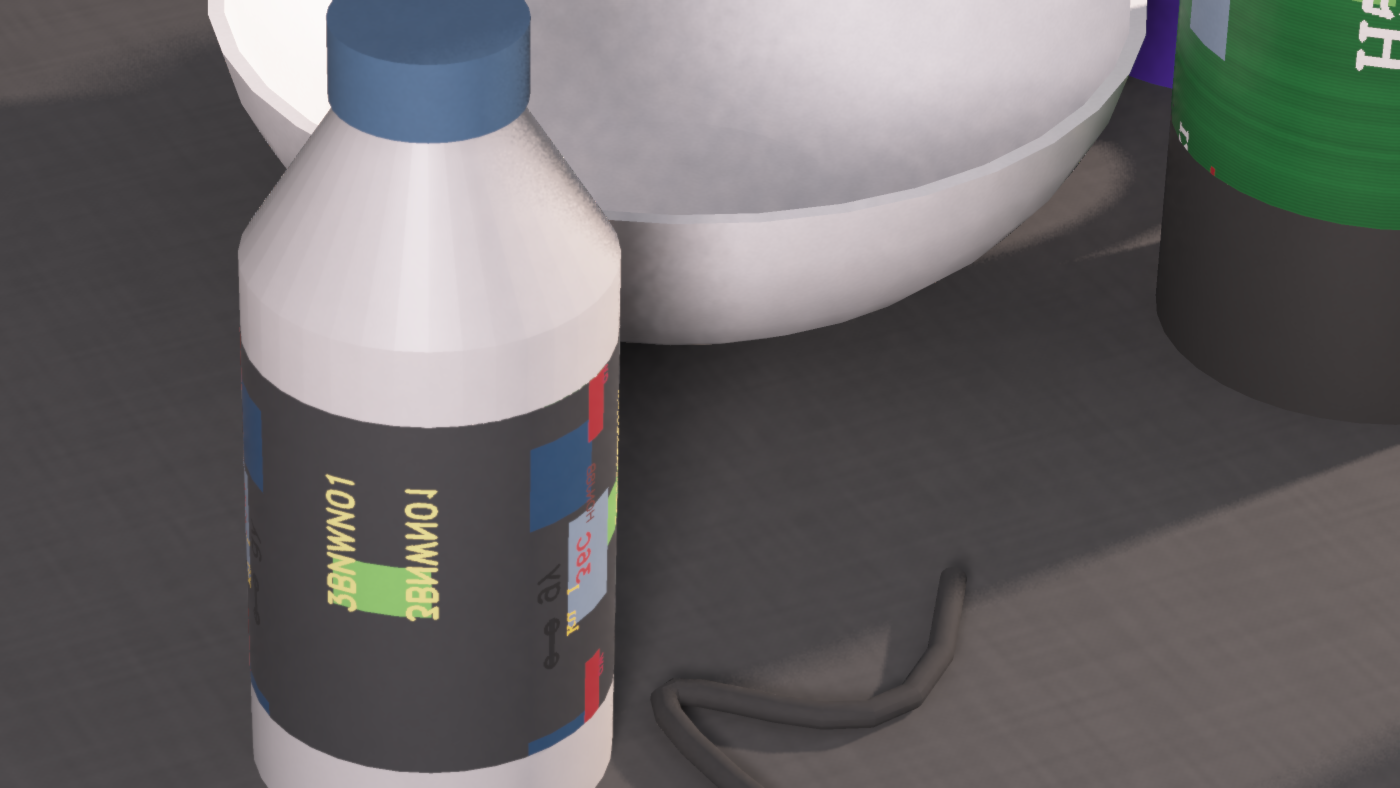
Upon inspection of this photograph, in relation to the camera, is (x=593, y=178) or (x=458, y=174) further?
(x=593, y=178)

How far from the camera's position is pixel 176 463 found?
0.88 m

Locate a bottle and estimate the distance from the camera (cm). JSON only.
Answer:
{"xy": [430, 424], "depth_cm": 74.6}

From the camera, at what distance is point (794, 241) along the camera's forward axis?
2.810 ft

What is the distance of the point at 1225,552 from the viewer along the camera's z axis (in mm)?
863

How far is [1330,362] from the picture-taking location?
0.89 metres

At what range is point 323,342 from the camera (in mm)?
743

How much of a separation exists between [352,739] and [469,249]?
3.40 inches

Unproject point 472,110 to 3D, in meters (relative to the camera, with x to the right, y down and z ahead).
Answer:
(-0.033, -0.041, 0.735)

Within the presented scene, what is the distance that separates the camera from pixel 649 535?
86.3 centimetres

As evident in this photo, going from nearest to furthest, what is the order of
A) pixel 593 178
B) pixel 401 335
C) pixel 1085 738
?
pixel 401 335 < pixel 1085 738 < pixel 593 178

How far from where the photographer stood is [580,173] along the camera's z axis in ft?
3.15

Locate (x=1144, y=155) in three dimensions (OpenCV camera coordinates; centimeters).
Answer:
(8.6, -4.6, 97.8)

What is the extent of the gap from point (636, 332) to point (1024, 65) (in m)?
0.11

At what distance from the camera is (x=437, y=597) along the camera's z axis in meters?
0.76

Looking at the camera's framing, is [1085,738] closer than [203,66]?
Yes

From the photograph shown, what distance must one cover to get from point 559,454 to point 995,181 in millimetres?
140

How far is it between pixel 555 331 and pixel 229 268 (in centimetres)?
20.0
